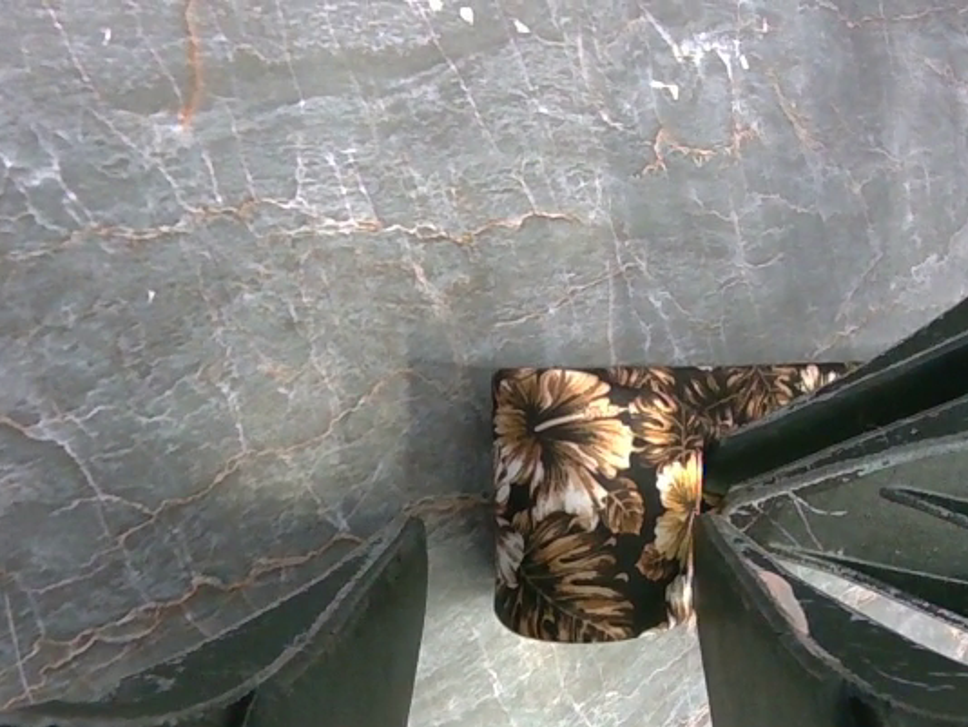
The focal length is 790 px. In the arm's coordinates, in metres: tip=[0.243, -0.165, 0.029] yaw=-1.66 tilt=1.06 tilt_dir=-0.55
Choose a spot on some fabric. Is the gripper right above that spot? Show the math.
Fabric: pixel (604, 430)
Spot straight below the gripper: (556, 535)
Gap right in the image ≈ -0.003 m
Gap up in the image ≈ 0.020 m
Image right, in the arm's axes = (cos(yaw), sin(yaw)) = (cos(-1.66), sin(-1.66)) = (-0.089, -0.996)
Image up, in the arm's axes = (-sin(yaw), cos(yaw)) = (0.996, -0.089)
Move = gap right × image right + gap up × image up = -0.003 × (-0.089, -0.996) + 0.020 × (0.996, -0.089) = (0.020, 0.001) m
Goal = tip + move = (0.243, -0.165) + (0.020, 0.001) = (0.263, -0.164) m
Length of the move = √(0.020² + 0.001²) = 0.02002 m
Lined up (within 0.02 m)? 0.02002 ≥ 0.02, so no
